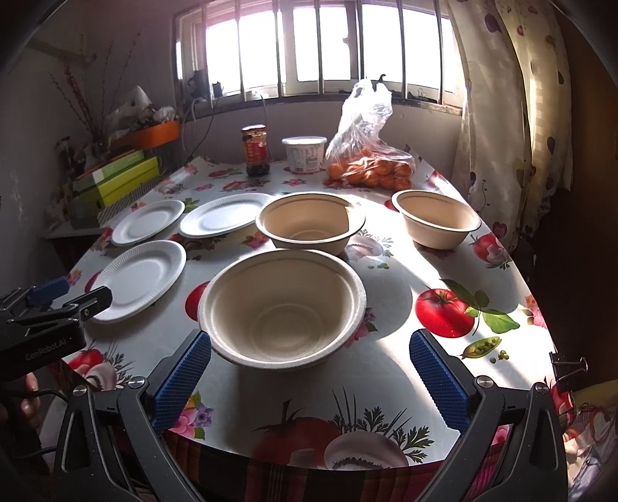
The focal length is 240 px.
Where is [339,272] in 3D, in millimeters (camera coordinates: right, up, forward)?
(27, -9, 209)

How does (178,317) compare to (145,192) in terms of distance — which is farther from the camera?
(145,192)

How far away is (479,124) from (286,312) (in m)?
0.637

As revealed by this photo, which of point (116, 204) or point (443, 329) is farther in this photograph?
point (116, 204)

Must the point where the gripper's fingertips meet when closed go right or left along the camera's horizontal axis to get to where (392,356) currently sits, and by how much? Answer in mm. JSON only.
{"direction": "right", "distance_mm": 69}

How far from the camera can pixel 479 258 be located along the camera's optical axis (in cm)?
27.6

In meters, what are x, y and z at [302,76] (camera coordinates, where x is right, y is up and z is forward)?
(-0.023, 0.686, 0.679)

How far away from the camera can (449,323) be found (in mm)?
199

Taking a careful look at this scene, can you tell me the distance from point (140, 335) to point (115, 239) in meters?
0.282

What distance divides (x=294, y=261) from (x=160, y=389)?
17.9 cm

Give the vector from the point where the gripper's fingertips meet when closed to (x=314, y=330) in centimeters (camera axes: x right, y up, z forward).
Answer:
(0.4, -2.4, 7.8)

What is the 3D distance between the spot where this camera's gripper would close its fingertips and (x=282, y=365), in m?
0.030

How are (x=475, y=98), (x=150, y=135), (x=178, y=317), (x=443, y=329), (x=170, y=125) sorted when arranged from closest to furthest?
(x=443, y=329)
(x=178, y=317)
(x=475, y=98)
(x=150, y=135)
(x=170, y=125)

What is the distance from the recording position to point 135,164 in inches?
23.06

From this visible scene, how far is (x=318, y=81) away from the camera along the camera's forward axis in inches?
24.85

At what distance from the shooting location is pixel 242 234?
352 millimetres

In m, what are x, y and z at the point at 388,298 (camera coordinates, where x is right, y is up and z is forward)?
(0.083, -0.037, 0.234)

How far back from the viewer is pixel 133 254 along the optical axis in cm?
31.8

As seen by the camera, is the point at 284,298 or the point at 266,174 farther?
the point at 266,174

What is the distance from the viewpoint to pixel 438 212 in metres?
0.332

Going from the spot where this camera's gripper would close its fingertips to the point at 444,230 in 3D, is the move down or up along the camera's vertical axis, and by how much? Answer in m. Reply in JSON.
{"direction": "up", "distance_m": 0.073}

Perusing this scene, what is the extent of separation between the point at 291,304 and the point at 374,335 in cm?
8.6

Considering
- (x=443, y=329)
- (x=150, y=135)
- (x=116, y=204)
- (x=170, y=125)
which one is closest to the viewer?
(x=443, y=329)

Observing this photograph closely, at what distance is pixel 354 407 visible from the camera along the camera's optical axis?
0.485 ft

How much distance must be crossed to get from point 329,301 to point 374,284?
6.8cm

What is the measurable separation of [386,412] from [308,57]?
3.247 feet

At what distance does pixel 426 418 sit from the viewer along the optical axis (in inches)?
5.17
